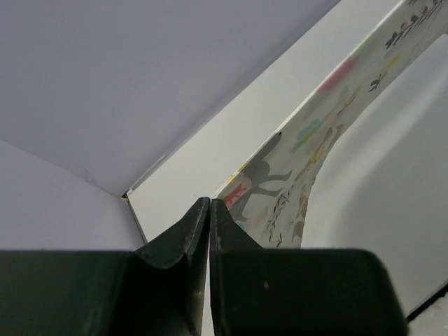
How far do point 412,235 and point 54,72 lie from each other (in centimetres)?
81.3

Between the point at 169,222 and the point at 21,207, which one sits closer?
the point at 21,207

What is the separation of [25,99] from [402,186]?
0.83 m

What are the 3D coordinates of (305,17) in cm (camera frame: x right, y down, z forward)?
(26.9, -49.3, 86.5)

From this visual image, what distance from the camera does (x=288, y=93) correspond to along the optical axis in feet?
2.59

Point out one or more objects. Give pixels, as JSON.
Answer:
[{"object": "cloth", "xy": [308, 161]}]

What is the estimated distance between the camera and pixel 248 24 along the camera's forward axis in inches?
30.63

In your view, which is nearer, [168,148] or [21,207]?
[21,207]

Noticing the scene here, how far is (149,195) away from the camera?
87.1 cm

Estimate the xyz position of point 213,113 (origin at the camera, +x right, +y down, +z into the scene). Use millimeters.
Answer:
(-22, -192, 899)

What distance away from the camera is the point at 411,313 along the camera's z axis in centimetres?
45.8

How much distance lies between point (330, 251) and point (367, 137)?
67.8 centimetres

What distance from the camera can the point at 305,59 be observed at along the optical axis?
815 mm

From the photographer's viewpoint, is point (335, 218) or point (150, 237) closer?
point (335, 218)

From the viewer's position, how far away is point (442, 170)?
52.7 cm

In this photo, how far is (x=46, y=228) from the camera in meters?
0.56

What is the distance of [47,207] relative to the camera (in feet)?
1.99

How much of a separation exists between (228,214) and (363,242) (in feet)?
1.70
